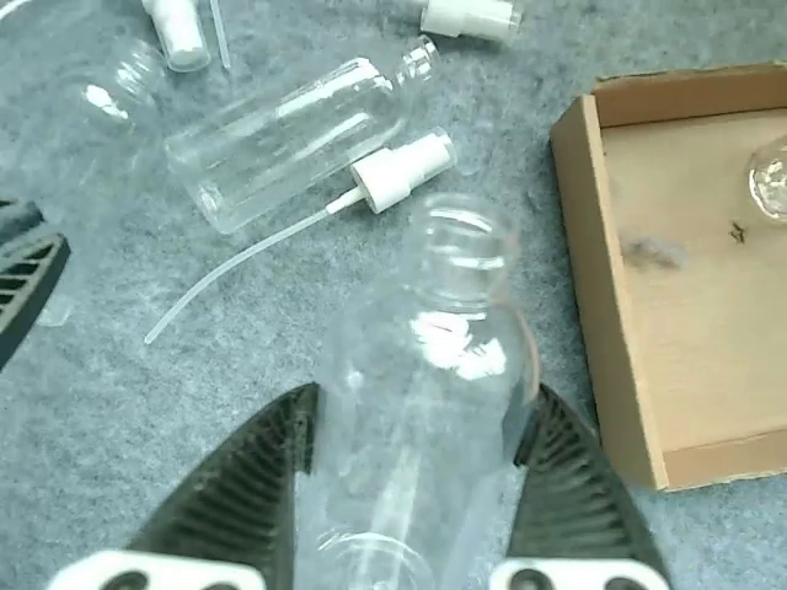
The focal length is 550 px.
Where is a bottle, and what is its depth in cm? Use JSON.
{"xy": [261, 150], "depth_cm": 24.0}
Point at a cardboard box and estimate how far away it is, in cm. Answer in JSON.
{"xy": [686, 341], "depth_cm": 24.9}
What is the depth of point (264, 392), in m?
0.232
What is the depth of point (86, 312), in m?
0.229
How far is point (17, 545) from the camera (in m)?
0.218
